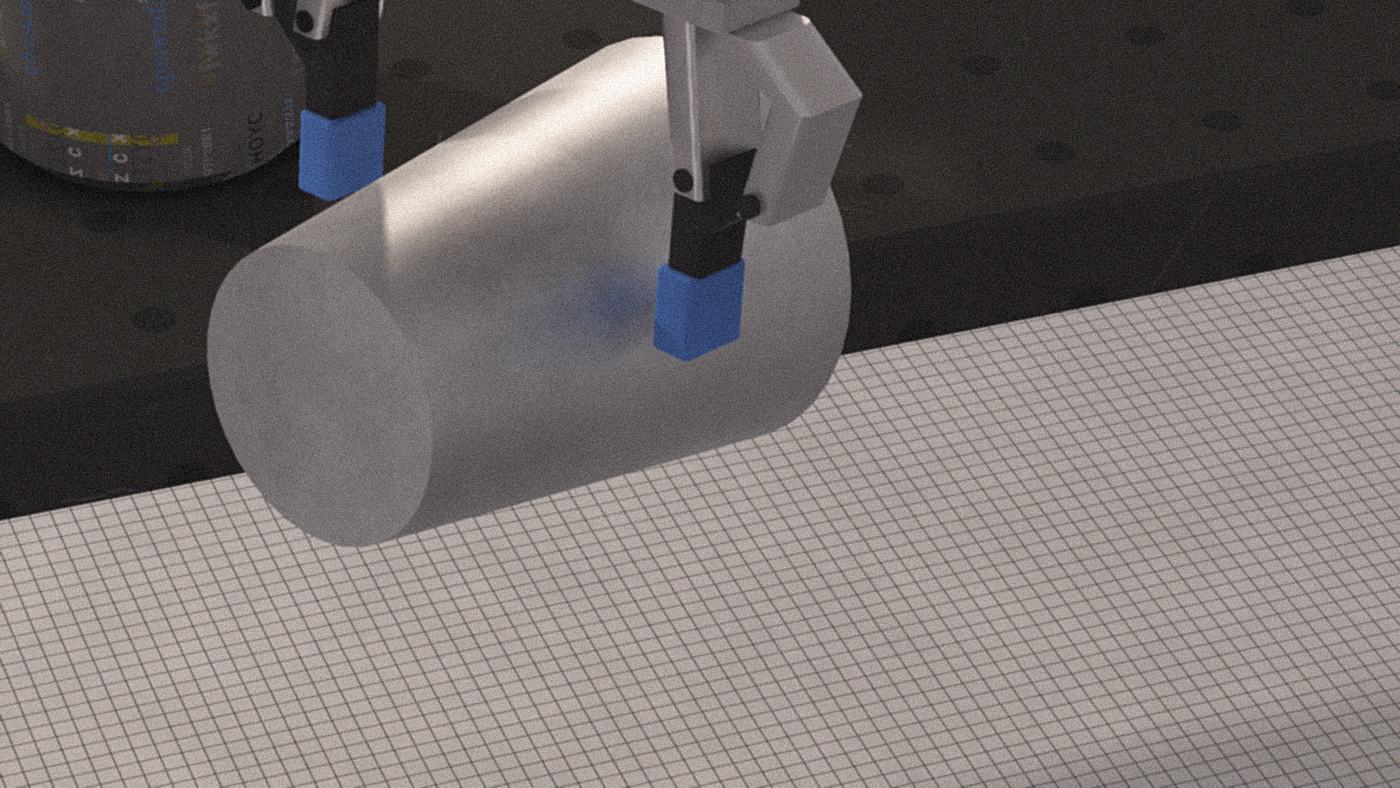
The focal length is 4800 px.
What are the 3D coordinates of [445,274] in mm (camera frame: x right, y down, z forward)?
(-46, -22, 867)

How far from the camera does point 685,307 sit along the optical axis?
0.87 m

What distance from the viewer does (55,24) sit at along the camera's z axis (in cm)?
105.5

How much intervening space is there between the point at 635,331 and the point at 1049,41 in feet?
0.93

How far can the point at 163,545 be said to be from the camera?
251.1 centimetres

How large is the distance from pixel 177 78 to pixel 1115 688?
1414 millimetres

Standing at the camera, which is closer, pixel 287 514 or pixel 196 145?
pixel 287 514

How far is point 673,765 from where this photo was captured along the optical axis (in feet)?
7.75

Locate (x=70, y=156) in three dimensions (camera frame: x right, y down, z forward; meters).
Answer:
(-0.141, -0.053, 1.073)

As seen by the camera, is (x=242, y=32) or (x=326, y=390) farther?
(x=242, y=32)

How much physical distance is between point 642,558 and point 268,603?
0.645 feet

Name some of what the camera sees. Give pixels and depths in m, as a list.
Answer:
- cup [508,321]: 0.870 m

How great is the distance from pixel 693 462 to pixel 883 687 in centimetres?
22.0

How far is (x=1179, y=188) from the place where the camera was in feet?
3.58

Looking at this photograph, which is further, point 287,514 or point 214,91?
point 214,91

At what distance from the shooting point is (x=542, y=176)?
0.89 m

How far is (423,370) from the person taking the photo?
857mm

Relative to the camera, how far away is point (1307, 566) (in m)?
2.51
